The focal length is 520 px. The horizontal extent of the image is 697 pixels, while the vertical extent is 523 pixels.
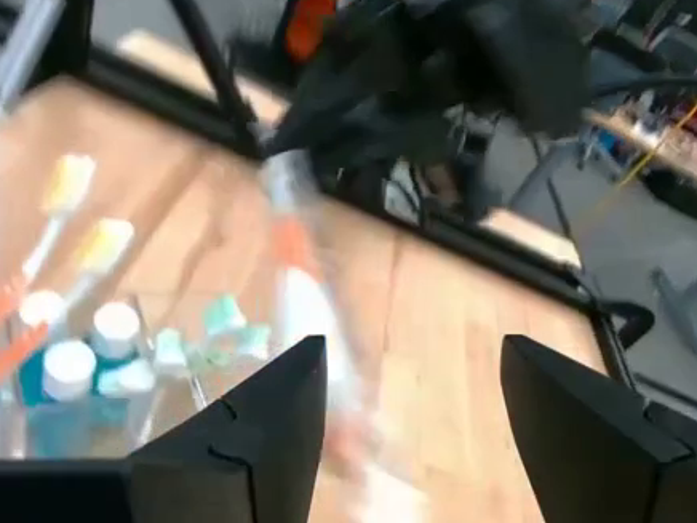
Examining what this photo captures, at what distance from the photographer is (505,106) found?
22.4cm

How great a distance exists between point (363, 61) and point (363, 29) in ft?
0.043

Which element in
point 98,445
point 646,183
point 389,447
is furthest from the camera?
point 646,183

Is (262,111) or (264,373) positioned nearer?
(264,373)

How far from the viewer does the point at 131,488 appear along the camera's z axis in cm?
3.5

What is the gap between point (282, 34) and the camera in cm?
245.6

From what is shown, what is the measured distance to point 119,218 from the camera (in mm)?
466

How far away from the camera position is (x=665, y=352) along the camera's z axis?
2475 millimetres

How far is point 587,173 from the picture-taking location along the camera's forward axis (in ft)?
12.992

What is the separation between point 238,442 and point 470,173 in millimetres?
240

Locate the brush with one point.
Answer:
[306, 298]

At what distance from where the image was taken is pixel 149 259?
447 mm

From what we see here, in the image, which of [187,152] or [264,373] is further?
[187,152]

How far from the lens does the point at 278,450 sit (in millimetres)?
68

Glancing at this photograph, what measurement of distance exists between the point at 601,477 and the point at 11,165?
52.3cm

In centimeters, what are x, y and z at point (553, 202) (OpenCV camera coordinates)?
(131.3, -37.7, 323.9)

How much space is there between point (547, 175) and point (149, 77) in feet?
7.546

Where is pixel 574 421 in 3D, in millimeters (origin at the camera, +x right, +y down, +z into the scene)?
(33, 23, 72)
